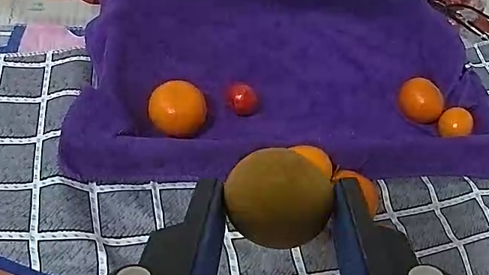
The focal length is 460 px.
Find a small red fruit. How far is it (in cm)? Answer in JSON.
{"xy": [241, 97], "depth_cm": 34.7}
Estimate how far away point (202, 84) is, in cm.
37.1
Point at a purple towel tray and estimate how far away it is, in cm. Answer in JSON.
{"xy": [285, 34], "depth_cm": 44.7}
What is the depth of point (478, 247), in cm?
31.7
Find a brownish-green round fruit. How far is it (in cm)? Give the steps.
Position in the image: (279, 196)
Edges: (278, 147), (278, 249)
Size in the image = 249 - 147 = 102 px
Real size ~ 2.6 cm
Depth = focal length * real size / size in the image = 460 * 2.6 / 102 = 11.7 cm
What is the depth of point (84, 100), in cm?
27.4
